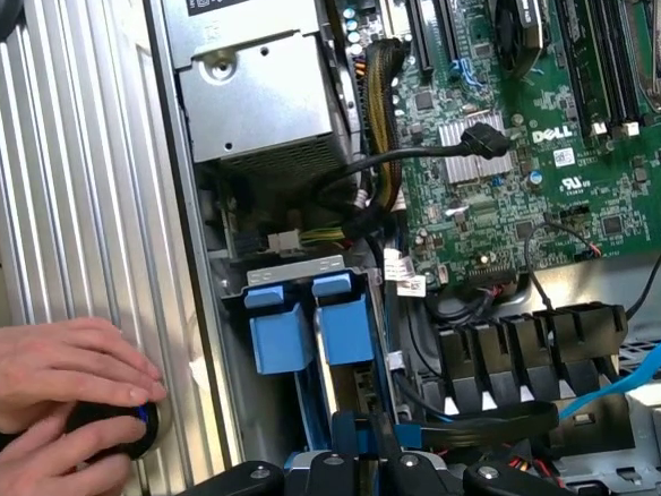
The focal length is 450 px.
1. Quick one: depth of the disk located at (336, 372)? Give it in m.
0.200
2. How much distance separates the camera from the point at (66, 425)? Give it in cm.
32.7
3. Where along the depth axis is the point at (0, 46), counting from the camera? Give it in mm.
404
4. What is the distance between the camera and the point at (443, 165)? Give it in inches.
12.8
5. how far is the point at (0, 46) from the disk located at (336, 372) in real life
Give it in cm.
43.7
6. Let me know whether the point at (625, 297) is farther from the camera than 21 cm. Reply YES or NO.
YES
